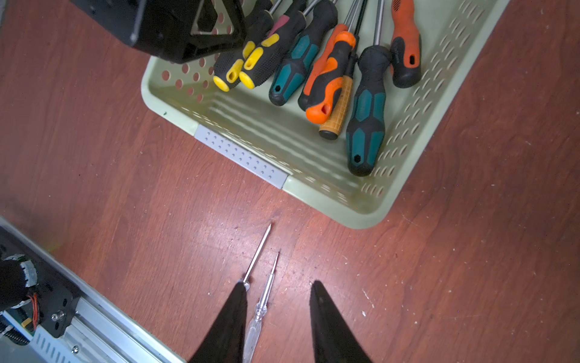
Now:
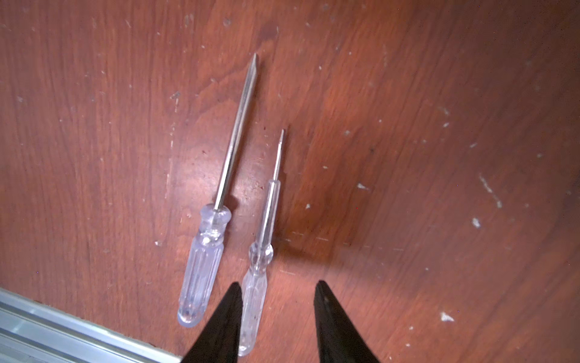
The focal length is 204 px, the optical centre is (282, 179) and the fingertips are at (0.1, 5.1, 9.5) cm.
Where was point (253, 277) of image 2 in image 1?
[254, 321]
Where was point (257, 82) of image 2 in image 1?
[270, 230]
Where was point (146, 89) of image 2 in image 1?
[225, 222]
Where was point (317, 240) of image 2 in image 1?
[289, 308]
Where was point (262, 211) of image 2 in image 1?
[264, 287]
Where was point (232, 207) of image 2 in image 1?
[250, 282]
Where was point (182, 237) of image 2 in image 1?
[223, 293]
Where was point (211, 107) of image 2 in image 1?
[250, 235]
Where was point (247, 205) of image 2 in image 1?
[258, 282]
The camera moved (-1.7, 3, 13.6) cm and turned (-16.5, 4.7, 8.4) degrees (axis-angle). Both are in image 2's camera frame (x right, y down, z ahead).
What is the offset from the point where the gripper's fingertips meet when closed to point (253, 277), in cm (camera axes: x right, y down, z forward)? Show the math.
In image 1: (254, 321)
Lens distortion: small, but non-square pixels can throw off triangulation
Estimated depth ≈ 11.6 cm
Right of the camera ≈ -1.6 cm
Down from the camera ≈ 5.2 cm
From the fingertips = (right, down, depth) − fingertips = (-1.6, 5.2, 11.6) − (0.1, 5.1, 9.5) = (-1.7, 0.1, 2.1) cm
Is that point where the fingertips would close? no
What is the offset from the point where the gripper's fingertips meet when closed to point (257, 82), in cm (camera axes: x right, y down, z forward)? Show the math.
In image 1: (270, 230)
Lens distortion: small, but non-square pixels can throw off triangulation
Estimated depth ≈ 9.2 cm
Right of the camera ≈ -1.1 cm
Down from the camera ≈ -4.1 cm
From the fingertips = (right, down, depth) − fingertips = (-1.1, -4.1, 9.2) − (0.1, 5.1, 9.5) = (-1.2, -9.2, -0.3) cm
Is that point where the fingertips would close? no
